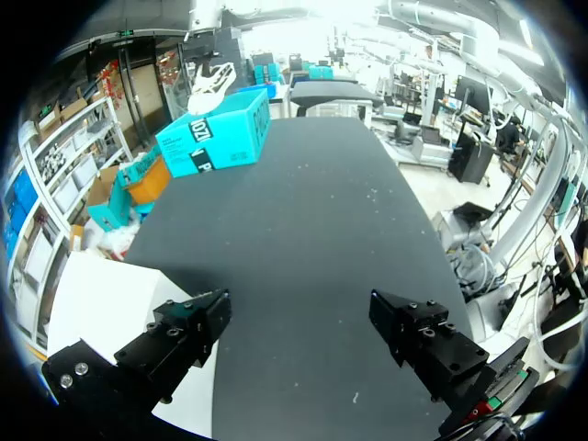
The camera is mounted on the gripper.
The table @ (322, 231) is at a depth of 0.336 m.
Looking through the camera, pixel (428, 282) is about 0.251 m away.
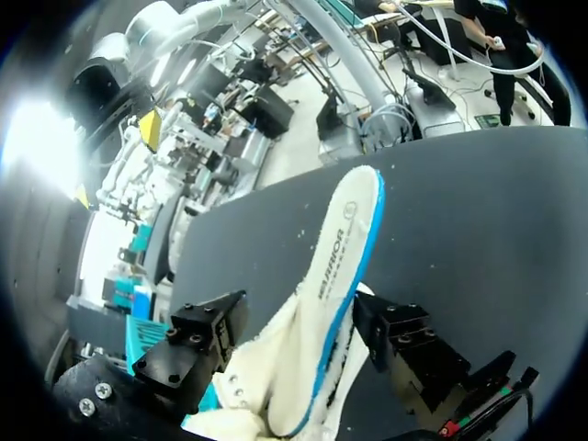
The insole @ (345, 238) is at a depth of 0.109 m.
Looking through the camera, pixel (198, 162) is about 3.298 m away.
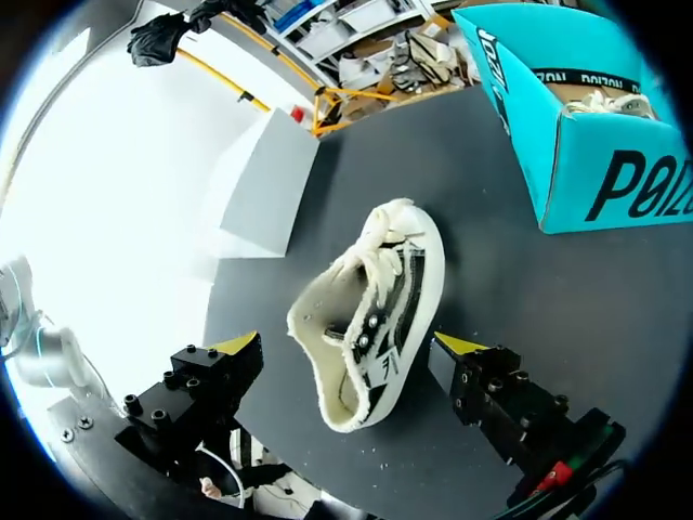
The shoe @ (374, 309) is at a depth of 0.180 m.
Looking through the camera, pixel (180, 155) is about 1.135 m away.
